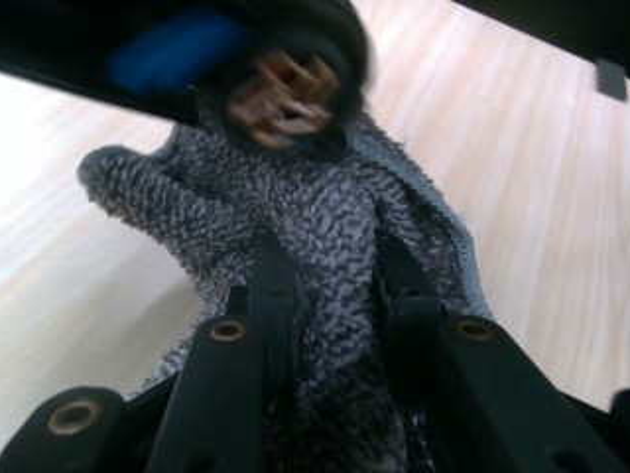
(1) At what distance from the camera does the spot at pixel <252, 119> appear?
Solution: I'd say 6.3 cm.
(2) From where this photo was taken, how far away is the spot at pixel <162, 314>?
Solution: It's 15.4 cm away.
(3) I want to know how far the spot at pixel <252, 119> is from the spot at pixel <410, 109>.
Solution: The distance is about 21.4 cm.
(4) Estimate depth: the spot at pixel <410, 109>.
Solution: It's roughly 25.9 cm from the lens.
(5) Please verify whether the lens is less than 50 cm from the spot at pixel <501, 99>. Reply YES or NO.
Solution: YES.
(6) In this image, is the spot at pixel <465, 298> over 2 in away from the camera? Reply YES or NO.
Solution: YES.
